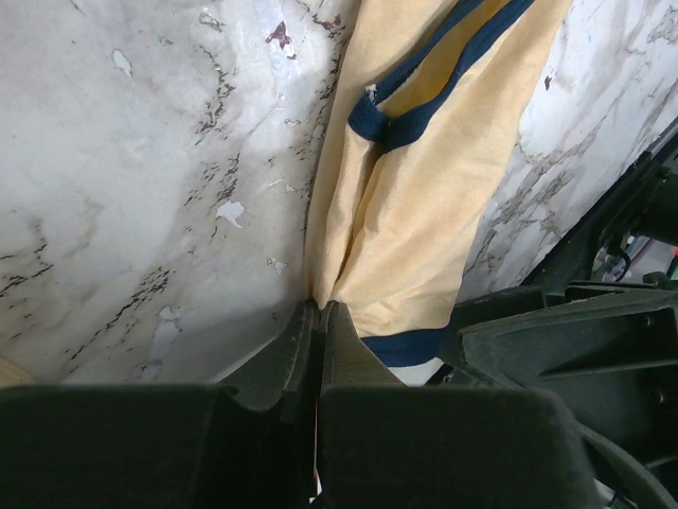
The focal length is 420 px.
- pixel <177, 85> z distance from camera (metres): 0.09
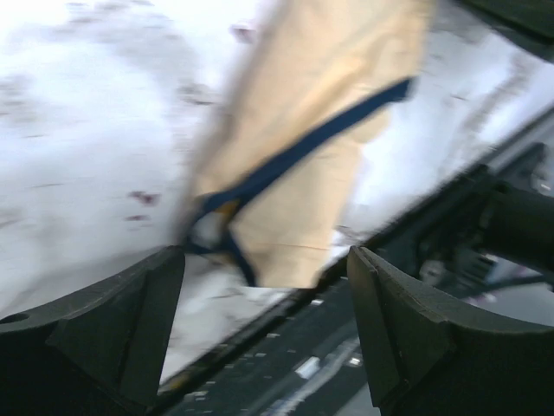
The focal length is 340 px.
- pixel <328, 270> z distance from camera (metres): 0.22
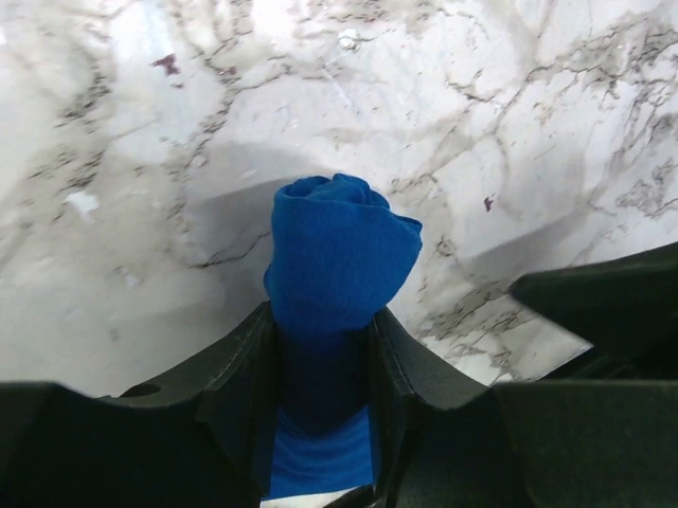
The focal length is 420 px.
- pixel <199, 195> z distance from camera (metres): 0.14
